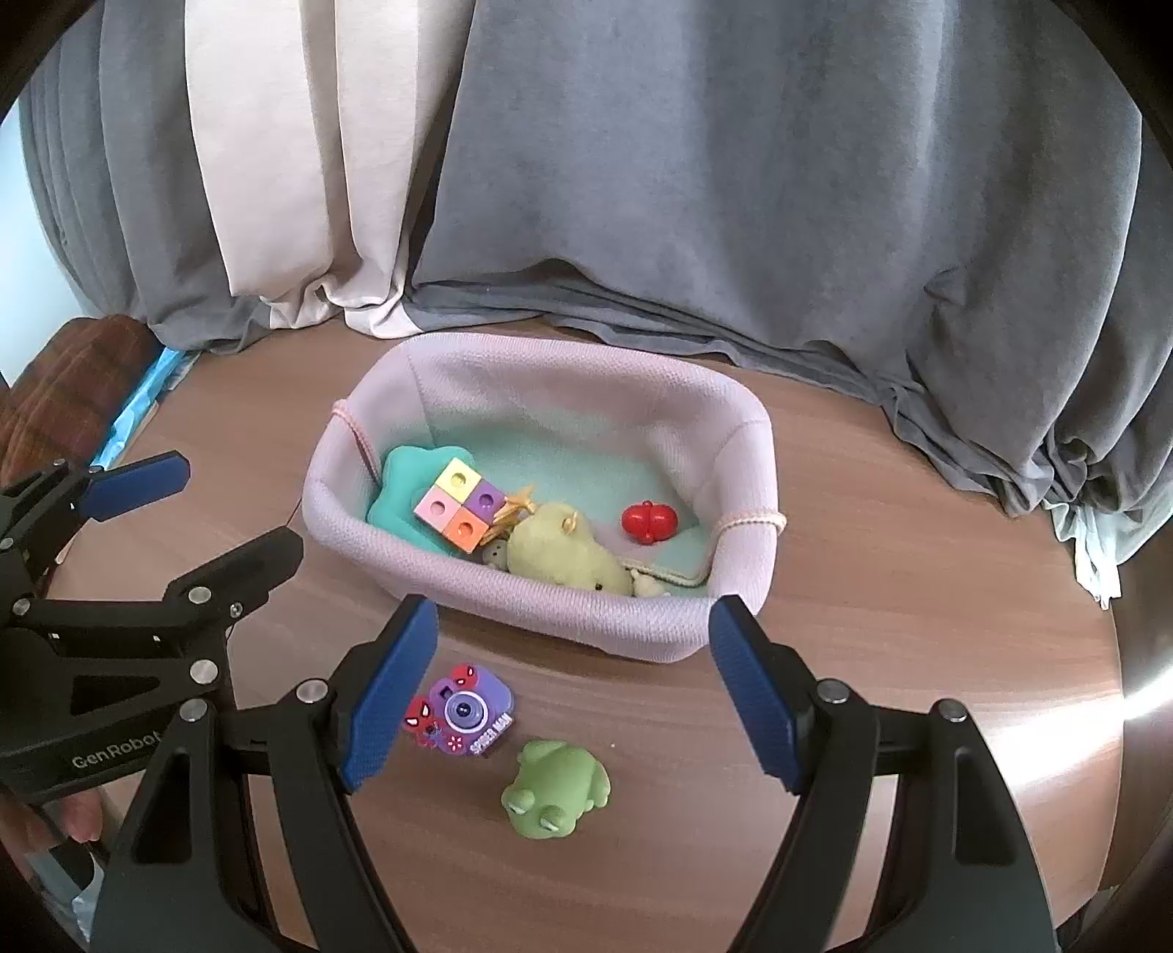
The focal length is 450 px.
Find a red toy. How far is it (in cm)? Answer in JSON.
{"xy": [649, 523], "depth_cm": 26.2}
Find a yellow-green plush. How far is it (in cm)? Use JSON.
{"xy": [560, 550], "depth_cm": 22.3}
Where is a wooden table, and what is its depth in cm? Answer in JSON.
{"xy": [916, 586], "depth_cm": 27.0}
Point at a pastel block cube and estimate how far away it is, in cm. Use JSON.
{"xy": [449, 507], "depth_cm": 23.8}
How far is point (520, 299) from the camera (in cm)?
42.3
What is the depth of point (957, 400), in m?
0.30
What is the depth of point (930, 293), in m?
0.28
